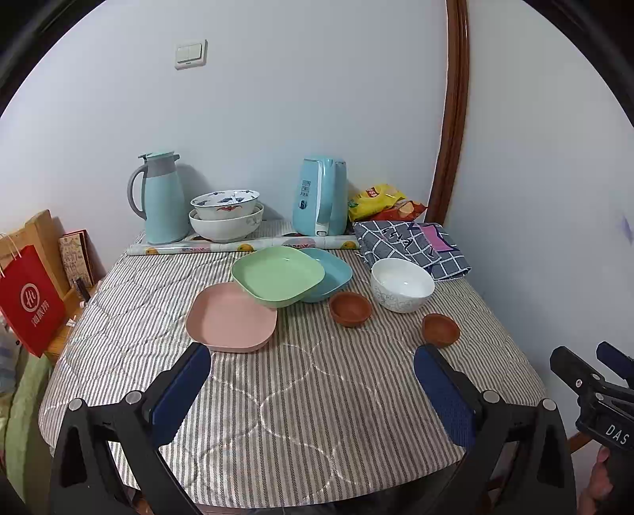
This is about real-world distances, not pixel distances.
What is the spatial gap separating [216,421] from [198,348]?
0.220m

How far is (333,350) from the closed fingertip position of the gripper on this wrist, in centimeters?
23.8

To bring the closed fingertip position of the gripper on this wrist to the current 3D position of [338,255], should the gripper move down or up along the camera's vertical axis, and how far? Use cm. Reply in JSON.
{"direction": "up", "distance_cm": 8.3}

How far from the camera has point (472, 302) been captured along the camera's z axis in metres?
0.468

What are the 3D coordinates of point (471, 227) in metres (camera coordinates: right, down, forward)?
(0.496, -0.151, 0.633)

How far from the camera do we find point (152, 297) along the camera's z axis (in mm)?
404

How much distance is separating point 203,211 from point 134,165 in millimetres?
337

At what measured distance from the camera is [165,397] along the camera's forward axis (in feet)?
0.214

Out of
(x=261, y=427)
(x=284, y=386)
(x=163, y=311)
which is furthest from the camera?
(x=163, y=311)

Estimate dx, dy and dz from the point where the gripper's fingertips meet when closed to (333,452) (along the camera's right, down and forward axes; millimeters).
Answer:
(24, 170, 97)

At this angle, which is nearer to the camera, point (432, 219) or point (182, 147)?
point (182, 147)

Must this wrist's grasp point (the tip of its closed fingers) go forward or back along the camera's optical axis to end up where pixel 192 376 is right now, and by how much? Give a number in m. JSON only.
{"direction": "back", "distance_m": 0.045}

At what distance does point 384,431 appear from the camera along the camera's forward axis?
0.823 feet

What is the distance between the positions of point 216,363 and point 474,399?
324 mm

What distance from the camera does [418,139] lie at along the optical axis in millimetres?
644

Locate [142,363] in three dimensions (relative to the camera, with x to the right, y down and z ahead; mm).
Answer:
(-259, 134, 286)

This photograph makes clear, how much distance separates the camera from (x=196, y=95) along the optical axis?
0.471 metres

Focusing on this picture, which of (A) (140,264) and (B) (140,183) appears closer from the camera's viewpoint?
(A) (140,264)

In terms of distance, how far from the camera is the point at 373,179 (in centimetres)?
70.9

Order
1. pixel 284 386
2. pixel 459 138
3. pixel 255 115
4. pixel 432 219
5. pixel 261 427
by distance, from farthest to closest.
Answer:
pixel 432 219, pixel 459 138, pixel 255 115, pixel 284 386, pixel 261 427

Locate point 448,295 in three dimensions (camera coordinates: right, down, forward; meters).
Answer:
(0.302, 0.043, 0.481)

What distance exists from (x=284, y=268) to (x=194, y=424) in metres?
0.306

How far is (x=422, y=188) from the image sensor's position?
749 millimetres

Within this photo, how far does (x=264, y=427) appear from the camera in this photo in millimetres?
247

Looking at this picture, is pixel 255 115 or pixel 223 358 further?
pixel 255 115

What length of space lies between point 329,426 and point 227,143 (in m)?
0.684

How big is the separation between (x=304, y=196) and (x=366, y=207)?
0.596ft
